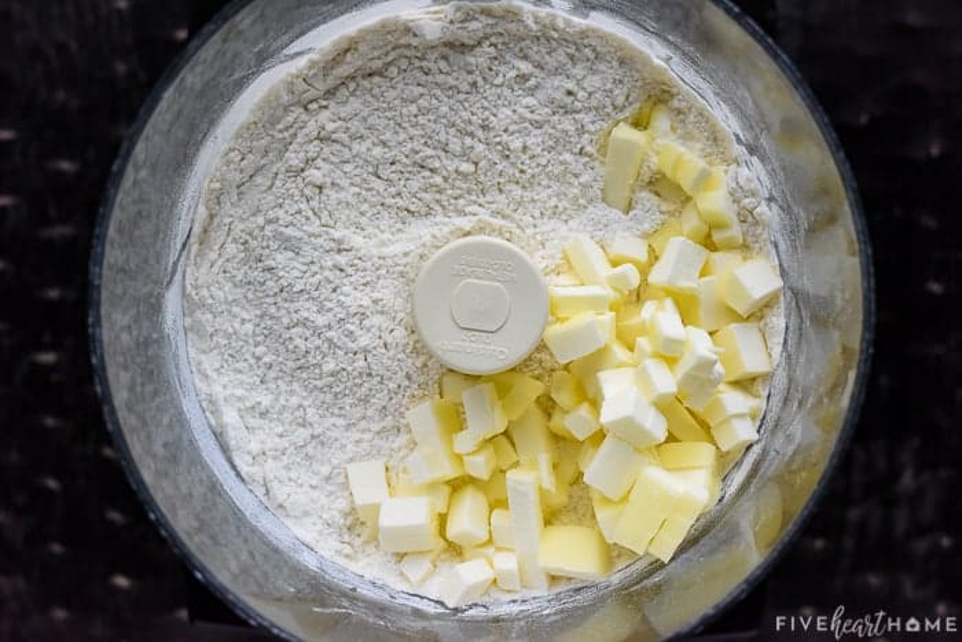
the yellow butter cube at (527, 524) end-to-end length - 3.2 centimeters
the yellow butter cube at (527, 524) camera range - 43.4 centimeters
